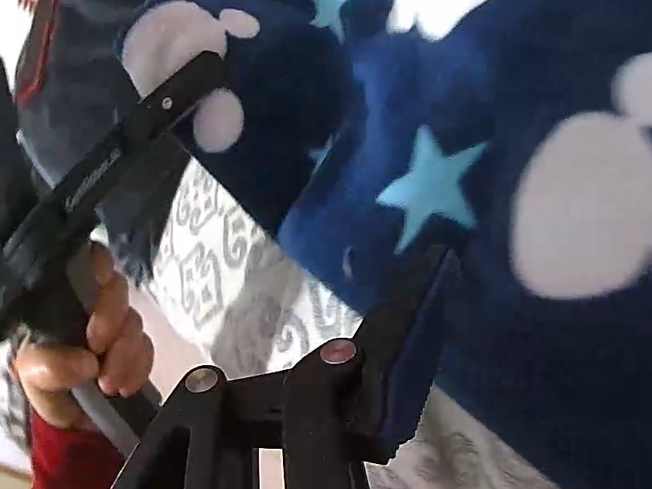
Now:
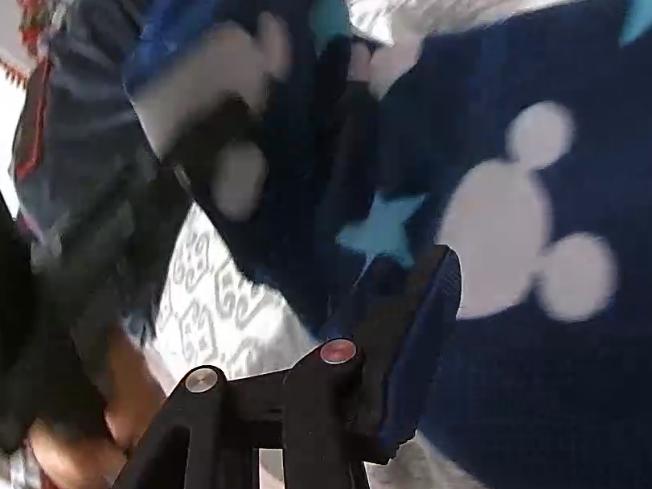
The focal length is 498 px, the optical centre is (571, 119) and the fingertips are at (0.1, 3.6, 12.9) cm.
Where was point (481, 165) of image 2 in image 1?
[576, 117]
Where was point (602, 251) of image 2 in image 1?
out of view
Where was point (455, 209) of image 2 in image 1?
[540, 166]
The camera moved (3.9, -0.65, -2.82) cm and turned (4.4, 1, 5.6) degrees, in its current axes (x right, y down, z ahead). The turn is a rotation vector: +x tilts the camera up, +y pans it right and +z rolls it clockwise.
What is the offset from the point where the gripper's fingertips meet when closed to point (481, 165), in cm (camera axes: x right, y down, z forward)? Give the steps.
Match in image 1: (576, 117)
Lens distortion: small
Without the rotation = (576, 117) rotated by (-4.4, -1, -5.6) degrees = (569, 155)
Shift in x = 569 - 481 = 88 px
Pixels from centre = 569 - 571 = -2 px
Depth = (focal length * move right - pixels from centre * move ahead) / shift = (498 * 3.9 - (-2) * (-2.82)) / 88 = (1942.2 - 5.64) / 88 = 1936.56 / 88 = 22.0 cm
Right of the camera = (x - centre x) * depth / focal length = (481 - 571) * 22.0 / 498 = -4.0 cm
Down from the camera = (y - centre y) * depth / focal length = (165 - 119) * 22.0 / 498 = 2.0 cm
Offset = (right, down, depth) - fingertips = (-4.0, 2.0, 22.0) - (0.1, 3.6, 12.9) = (-4.1, -1.6, 9.1) cm
Between the fingers? no
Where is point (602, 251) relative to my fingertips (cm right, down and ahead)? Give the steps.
Match in image 1: out of view, so can't triangulate
Estimated depth: about 16.6 cm
Right of the camera = (x - centre x) * depth / focal length = (602 - 571) * 16.6 / 498 = 1.0 cm
Down from the camera = (y - centre y) * depth / focal length = (251 - 119) * 16.6 / 498 = 4.4 cm
Offset = (right, down, depth) - fingertips = (1.0, 4.4, 16.6) - (0.1, 3.6, 12.9) = (0.9, 0.8, 3.7) cm
Between the fingers? no
